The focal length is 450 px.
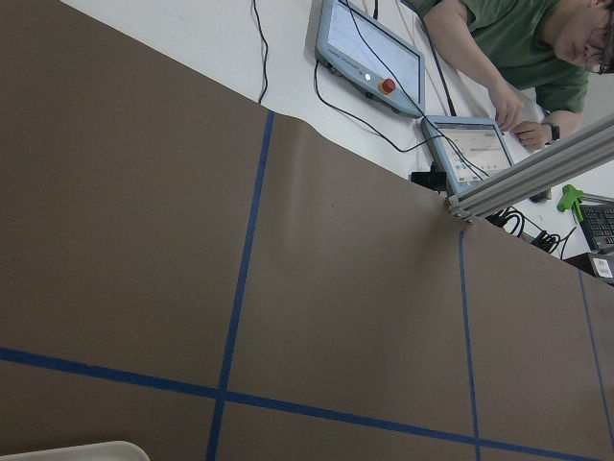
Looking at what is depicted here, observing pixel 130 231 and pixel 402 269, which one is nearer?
pixel 130 231

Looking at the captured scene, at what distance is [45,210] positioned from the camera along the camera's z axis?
436mm

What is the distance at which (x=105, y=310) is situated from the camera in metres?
0.434

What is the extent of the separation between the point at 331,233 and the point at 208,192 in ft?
0.603

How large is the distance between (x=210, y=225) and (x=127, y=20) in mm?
398

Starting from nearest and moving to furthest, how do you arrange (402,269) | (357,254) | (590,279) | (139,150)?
(139,150), (357,254), (402,269), (590,279)

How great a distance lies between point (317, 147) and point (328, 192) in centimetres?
7.4

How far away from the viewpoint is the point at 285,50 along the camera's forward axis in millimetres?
877

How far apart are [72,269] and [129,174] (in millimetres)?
124

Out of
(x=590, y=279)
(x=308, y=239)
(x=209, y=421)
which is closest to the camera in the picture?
(x=209, y=421)

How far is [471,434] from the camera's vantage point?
641 millimetres

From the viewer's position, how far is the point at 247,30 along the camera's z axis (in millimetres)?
840

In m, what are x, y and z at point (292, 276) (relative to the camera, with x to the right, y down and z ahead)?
(-0.020, 0.055, 0.569)

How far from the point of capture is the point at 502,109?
1.185 metres

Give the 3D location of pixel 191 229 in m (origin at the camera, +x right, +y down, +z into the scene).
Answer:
(-0.134, -0.005, 0.515)

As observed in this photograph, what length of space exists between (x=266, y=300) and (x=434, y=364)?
0.930ft

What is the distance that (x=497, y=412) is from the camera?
68.7 cm

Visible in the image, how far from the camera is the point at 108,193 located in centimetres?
47.7

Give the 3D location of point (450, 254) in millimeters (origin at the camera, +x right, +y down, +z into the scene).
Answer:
(244, 36, 763)

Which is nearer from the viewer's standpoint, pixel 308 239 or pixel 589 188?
pixel 308 239

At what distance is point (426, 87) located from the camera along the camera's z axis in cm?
112.3

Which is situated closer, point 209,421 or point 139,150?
point 209,421

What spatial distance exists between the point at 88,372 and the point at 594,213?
146.6 centimetres
